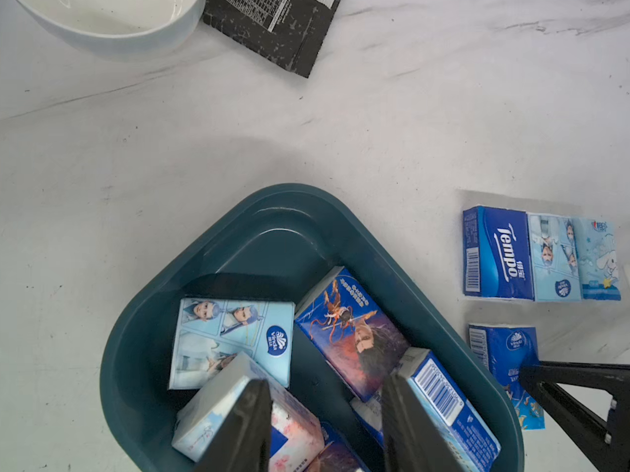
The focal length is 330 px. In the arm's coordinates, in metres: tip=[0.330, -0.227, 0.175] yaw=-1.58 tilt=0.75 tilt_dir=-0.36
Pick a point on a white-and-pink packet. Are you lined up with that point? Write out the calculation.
White-and-pink packet: at (288, 422)
Where the gripper would land, going straight down: (258, 332)
Error right in the picture ≈ 0.016 m
Error up in the picture ≈ -0.045 m
Picture right, in the arm's axes = (cos(yaw), sin(yaw)) = (cos(-1.58), sin(-1.58)) = (-0.009, -1.000)
Picture up, in the arm's axes = (-sin(yaw), cos(yaw)) = (1.000, -0.009)
Move = error right × picture right + error up × picture up = 0.016 × (-0.009, -1.000) + (-0.045) × (1.000, -0.009) = (-0.045, -0.016) m
New position = tip + move = (0.330, -0.227) + (-0.045, -0.016) = (0.285, -0.243) m
Length of the move = √((-0.045)² + (-0.016)²) = 0.048 m
Lined up (within 0.02 m)? 0.048 ≥ 0.02, so no
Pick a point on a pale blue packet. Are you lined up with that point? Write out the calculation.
Pale blue packet: at (232, 340)
Where the gripper would land, going straight down: (258, 332)
Error right in the picture ≈ -0.017 m
Error up in the picture ≈ -0.004 m
Picture right, in the arm's axes = (cos(yaw), sin(yaw)) = (cos(-1.58), sin(-1.58)) = (-0.009, -1.000)
Picture up, in the arm's axes = (-sin(yaw), cos(yaw)) = (1.000, -0.009)
Move = error right × picture right + error up × picture up = -0.017 × (-0.009, -1.000) + (-0.004) × (1.000, -0.009) = (-0.004, 0.017) m
New position = tip + move = (0.330, -0.227) + (-0.004, 0.017) = (0.326, -0.210) m
Length of the move = √((-0.004)² + 0.017²) = 0.017 m
Lined up (within 0.02 m)? 0.017 < 0.02, so yes
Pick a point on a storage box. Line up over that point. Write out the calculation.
Storage box: at (278, 233)
Where the gripper would land, going straight down: (258, 332)
Error right in the picture ≈ 0.016 m
Error up in the picture ≈ 0.064 m
Picture right, in the arm's axes = (cos(yaw), sin(yaw)) = (cos(-1.58), sin(-1.58)) = (-0.009, -1.000)
Picture up, in the arm's axes = (-sin(yaw), cos(yaw)) = (1.000, -0.009)
Move = error right × picture right + error up × picture up = 0.016 × (-0.009, -1.000) + 0.064 × (1.000, -0.009) = (0.064, -0.017) m
New position = tip + move = (0.330, -0.227) + (0.064, -0.017) = (0.394, -0.244) m
Length of the move = √(0.064² + (-0.017)²) = 0.066 m
Lined up to begin with (within 0.02 m)? 0.066 ≥ 0.02, so no
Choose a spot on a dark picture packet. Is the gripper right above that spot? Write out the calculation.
Dark picture packet: at (350, 340)
Where the gripper would land, going straight down: (258, 332)
Error right in the picture ≈ 0.061 m
Error up in the picture ≈ -0.007 m
Picture right, in the arm's axes = (cos(yaw), sin(yaw)) = (cos(-1.58), sin(-1.58)) = (-0.009, -1.000)
Picture up, in the arm's axes = (-sin(yaw), cos(yaw)) = (1.000, -0.009)
Move = error right × picture right + error up × picture up = 0.061 × (-0.009, -1.000) + (-0.007) × (1.000, -0.009) = (-0.008, -0.061) m
New position = tip + move = (0.330, -0.227) + (-0.008, -0.061) = (0.322, -0.288) m
Length of the move = √((-0.008)² + (-0.061)²) = 0.062 m
Lined up (within 0.02 m)? 0.062 ≥ 0.02, so no
